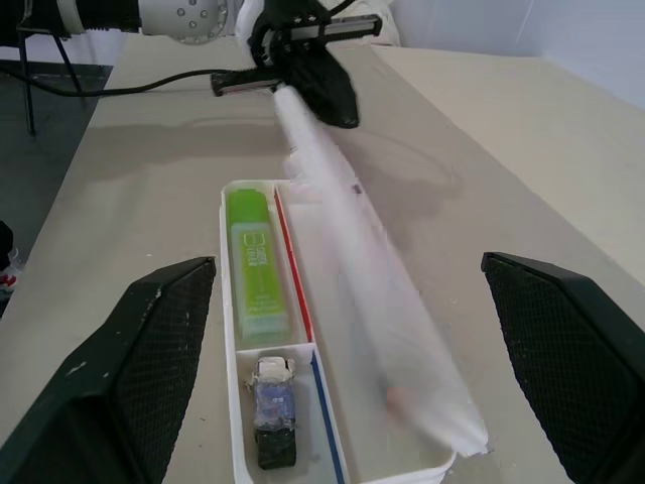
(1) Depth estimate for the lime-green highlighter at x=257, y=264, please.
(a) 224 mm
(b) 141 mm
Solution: (a) 224 mm
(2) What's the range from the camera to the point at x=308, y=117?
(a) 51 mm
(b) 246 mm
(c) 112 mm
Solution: (b) 246 mm
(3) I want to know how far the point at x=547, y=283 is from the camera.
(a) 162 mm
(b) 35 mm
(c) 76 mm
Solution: (c) 76 mm
